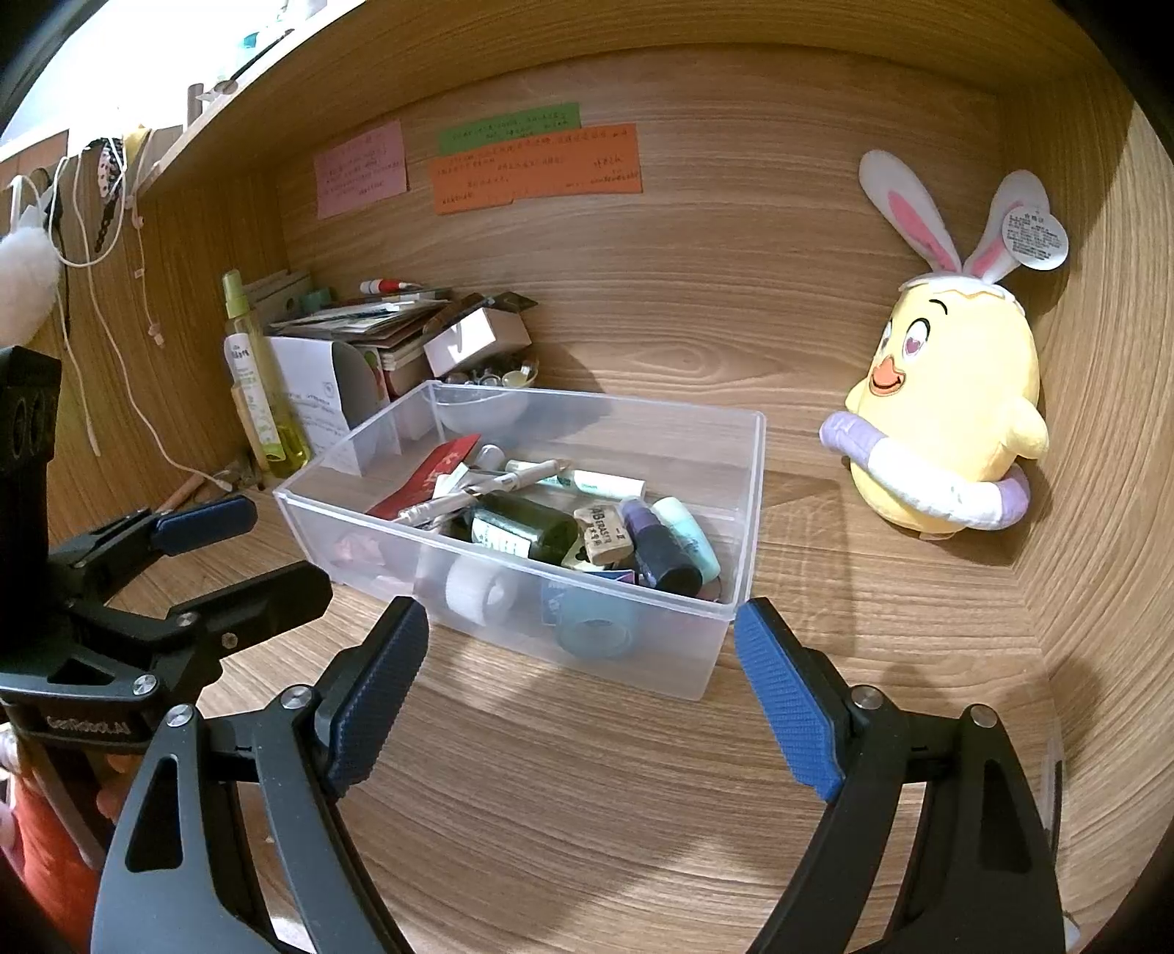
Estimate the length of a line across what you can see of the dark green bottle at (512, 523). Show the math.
Actual size ~ 6.2 cm
Opposite edges: (471, 509), (572, 545)
Size in pixels = sqrt((572 - 471)**2 + (545 - 509)**2) = 107 px
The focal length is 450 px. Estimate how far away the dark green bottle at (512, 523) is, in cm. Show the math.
Depth = focal length * actual size / size in pixels = 450 * 6.2 / 107 = 26.1 cm
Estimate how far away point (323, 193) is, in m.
0.392
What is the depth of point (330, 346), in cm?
31.3
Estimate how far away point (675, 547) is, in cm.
22.9
